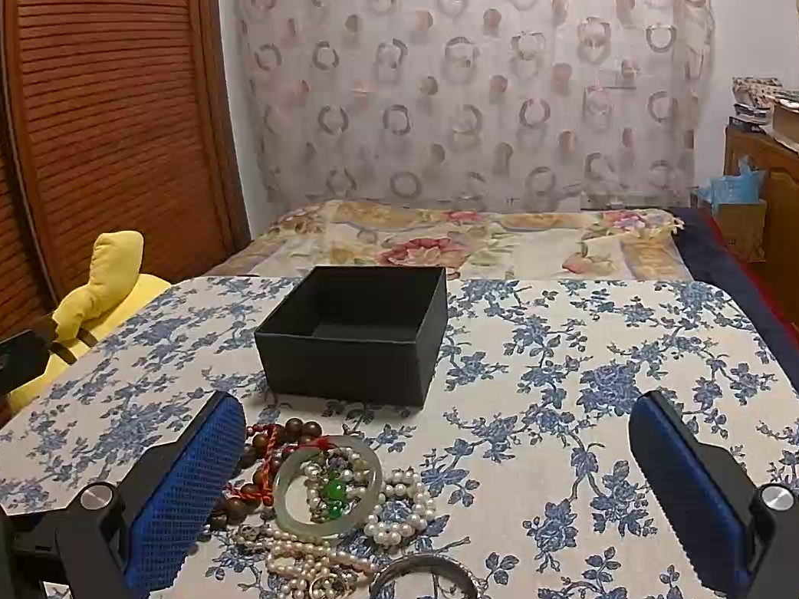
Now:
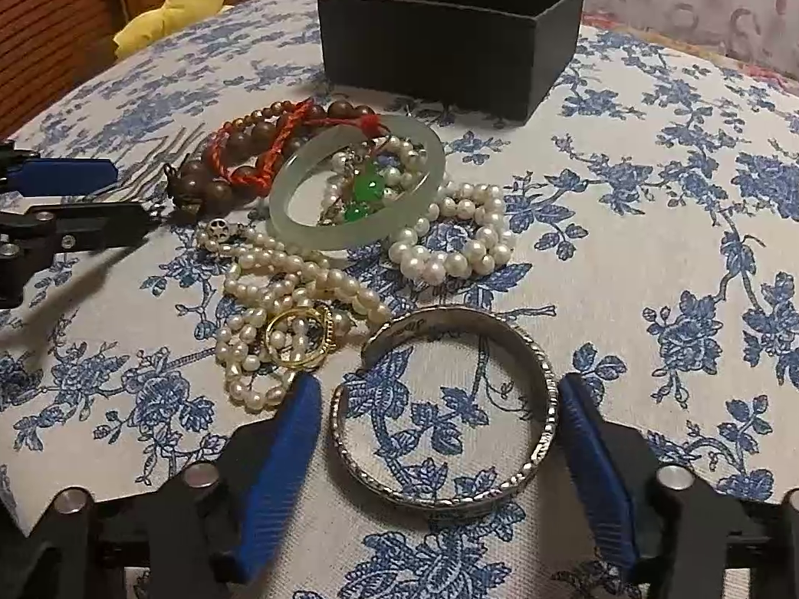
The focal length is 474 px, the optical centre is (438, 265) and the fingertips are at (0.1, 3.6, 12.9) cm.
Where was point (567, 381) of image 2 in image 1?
[485, 578]
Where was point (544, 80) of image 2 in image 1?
[429, 368]
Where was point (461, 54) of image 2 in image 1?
[368, 372]
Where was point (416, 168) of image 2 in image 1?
[362, 467]
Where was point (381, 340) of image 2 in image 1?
[377, 583]
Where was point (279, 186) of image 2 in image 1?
[277, 497]
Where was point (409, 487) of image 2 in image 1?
out of view
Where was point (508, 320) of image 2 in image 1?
[443, 554]
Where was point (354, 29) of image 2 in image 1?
[286, 359]
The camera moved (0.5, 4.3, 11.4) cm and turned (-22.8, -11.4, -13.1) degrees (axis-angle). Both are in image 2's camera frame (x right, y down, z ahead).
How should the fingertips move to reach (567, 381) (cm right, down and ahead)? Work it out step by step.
Same point in image 1: (485, 578)
Lens distortion: too large to triangulate
Estimated depth ≈ 11.3 cm
Right of the camera ≈ 3.2 cm
Down from the camera ≈ 2.9 cm
Offset = (right, down, depth) - fingertips = (3.2, 2.9, 11.3) - (0.1, 3.6, 12.9) = (3.1, -0.7, -1.6) cm
Between the fingers? maybe
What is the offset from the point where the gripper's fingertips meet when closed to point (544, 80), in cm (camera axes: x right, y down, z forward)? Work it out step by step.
Same point in image 1: (429, 368)
Lens distortion: too large to triangulate
Estimated depth ≈ 24.3 cm
Right of the camera ≈ 5.9 cm
Down from the camera ≈ -10.3 cm
Offset = (right, down, depth) - fingertips = (5.9, -10.3, 24.3) - (0.1, 3.6, 12.9) = (5.8, -13.9, 11.4) cm
Between the fingers? no
